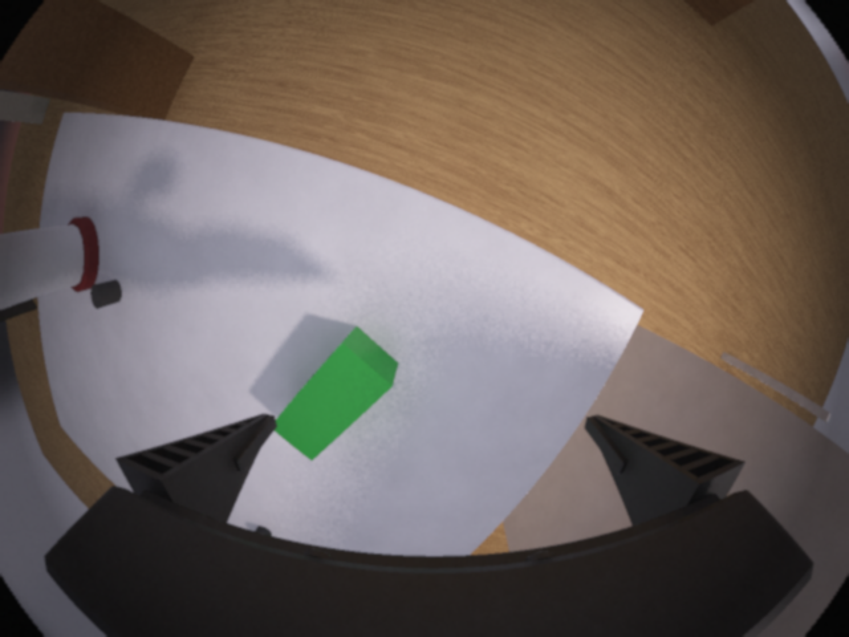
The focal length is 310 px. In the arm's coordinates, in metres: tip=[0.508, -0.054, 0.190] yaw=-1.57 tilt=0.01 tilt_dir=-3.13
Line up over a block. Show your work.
Block: at (337, 394)
Spot straight below the gripper: (431, 323)
Offset right in the picture ≈ -0.060 m
Offset up in the picture ≈ -0.037 m
Picture right, in the arm's axes = (cos(yaw), sin(yaw)) = (cos(-1.57), sin(-1.57)) = (0.001, -1.000)
Picture up, in the arm's axes = (-sin(yaw), cos(yaw)) = (1.000, 0.001)
Move = offset right × picture right + offset up × picture up = -0.060 × (0.001, -1.000) + (-0.037) × (1.000, 0.001) = (-0.037, 0.060) m
Target = tip + move = (0.508, -0.054) + (-0.037, 0.060) = (0.471, 0.006) m
Distance to move = √((-0.037)² + 0.060²) = 0.070 m
Lined up before moving (within 0.02 m)? 0.070 ≥ 0.02, so no
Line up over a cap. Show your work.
Cap: at (105, 293)
Spot straight below the gripper: (431, 323)
Offset right in the picture ≈ -0.324 m
Offset up in the picture ≈ 0.035 m
Picture right, in the arm's axes = (cos(yaw), sin(yaw)) = (cos(-1.57), sin(-1.57)) = (0.001, -1.000)
Picture up, in the arm's axes = (-sin(yaw), cos(yaw)) = (1.000, 0.001)
Move = offset right × picture right + offset up × picture up = -0.324 × (0.001, -1.000) + 0.035 × (1.000, 0.001) = (0.035, 0.324) m
Target = tip + move = (0.508, -0.054) + (0.035, 0.324) = (0.543, 0.270) m
Distance to move = √(0.035² + 0.324²) = 0.326 m
Lined up before moving (within 0.02 m)? 0.326 ≥ 0.02, so no
